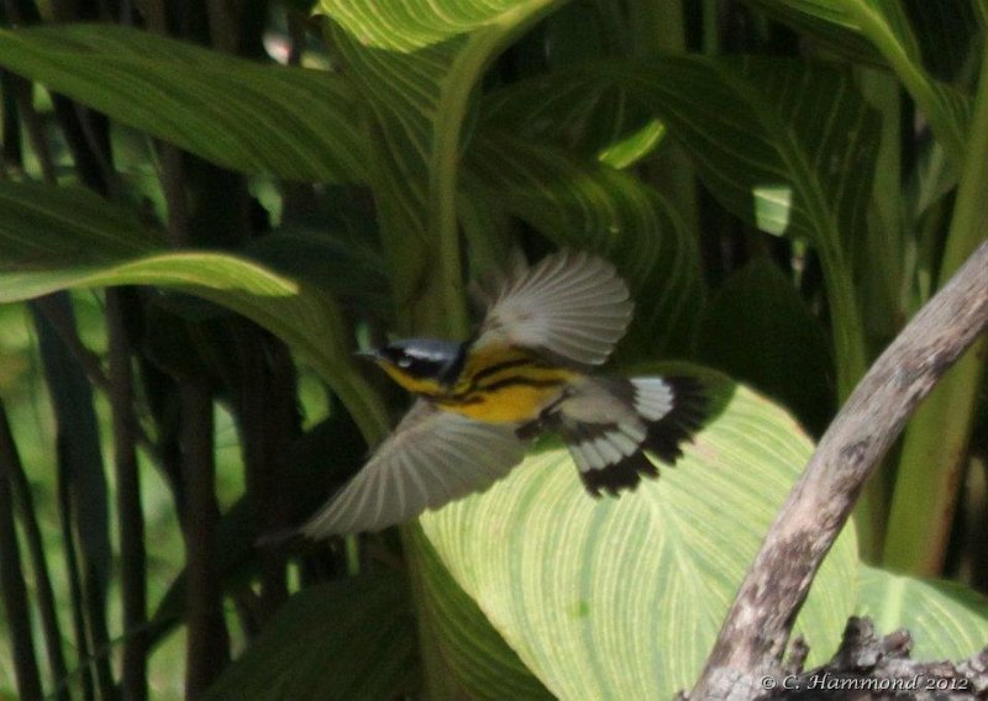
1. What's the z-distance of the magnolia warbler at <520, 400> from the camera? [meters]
0.879 m
